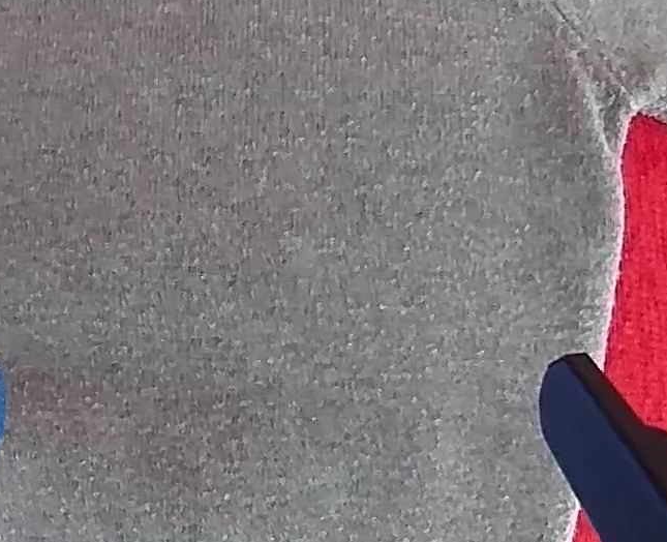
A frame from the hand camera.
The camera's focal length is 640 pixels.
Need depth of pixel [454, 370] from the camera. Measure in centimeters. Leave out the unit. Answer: 18.5
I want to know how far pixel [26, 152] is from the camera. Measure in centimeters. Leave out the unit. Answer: 17.6
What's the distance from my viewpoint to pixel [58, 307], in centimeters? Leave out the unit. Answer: 17.8
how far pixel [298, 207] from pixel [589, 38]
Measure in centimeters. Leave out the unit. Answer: 11.0
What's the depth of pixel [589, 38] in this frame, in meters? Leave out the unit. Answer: 0.184
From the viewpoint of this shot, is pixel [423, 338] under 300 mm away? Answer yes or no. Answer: yes
